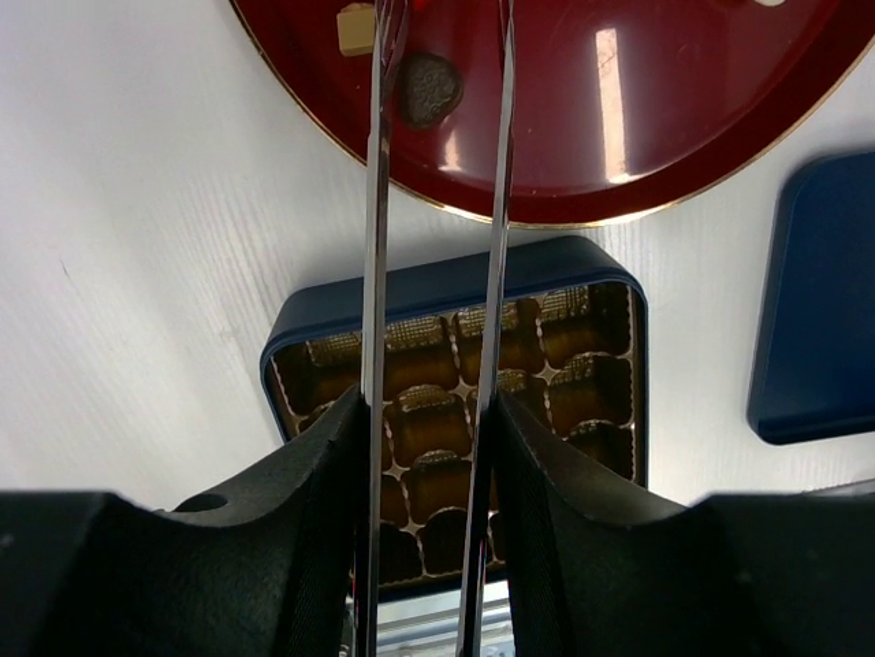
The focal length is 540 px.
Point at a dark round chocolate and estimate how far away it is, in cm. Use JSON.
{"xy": [429, 88], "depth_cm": 23.4}
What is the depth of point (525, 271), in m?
0.255
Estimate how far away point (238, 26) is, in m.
0.233
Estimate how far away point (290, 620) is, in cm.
6.7
